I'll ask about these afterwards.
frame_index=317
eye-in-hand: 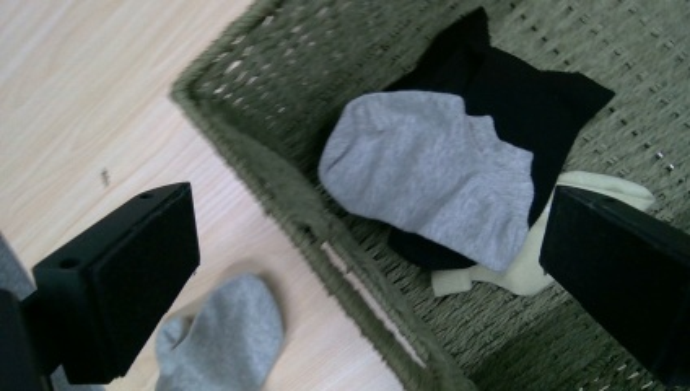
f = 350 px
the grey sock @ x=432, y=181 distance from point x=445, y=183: 0.7 cm
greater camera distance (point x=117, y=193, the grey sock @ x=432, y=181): point x=117, y=193
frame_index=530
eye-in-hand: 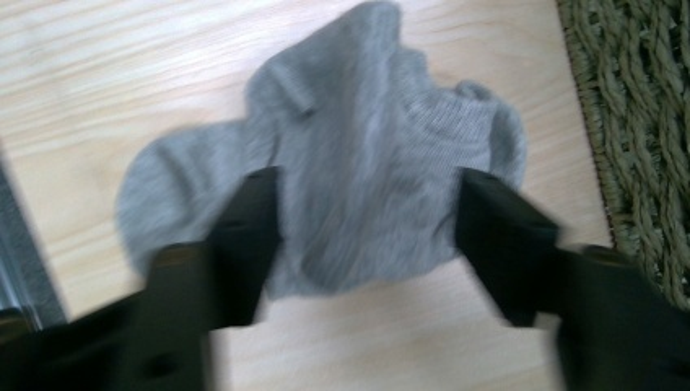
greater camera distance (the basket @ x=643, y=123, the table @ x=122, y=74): the table
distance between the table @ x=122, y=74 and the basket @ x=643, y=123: 20.0 cm
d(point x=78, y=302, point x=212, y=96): 10.9 cm
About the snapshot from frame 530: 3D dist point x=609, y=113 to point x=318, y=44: 11.4 cm
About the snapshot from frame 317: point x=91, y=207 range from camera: 29.3 cm
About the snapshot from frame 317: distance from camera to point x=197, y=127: 14.9 cm
